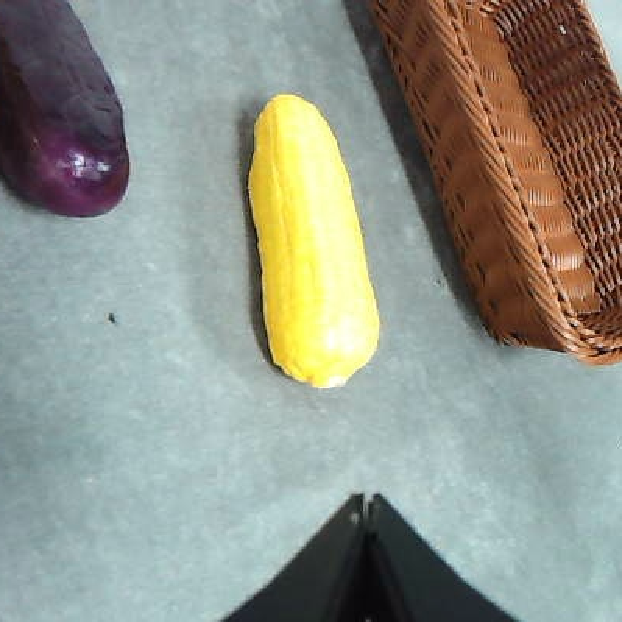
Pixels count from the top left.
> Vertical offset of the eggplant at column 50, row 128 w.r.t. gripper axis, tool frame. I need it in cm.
6.6 up
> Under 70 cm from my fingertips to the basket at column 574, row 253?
Yes.
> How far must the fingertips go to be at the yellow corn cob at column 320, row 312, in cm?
15.1
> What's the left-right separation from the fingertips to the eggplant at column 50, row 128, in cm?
9.8 to the left
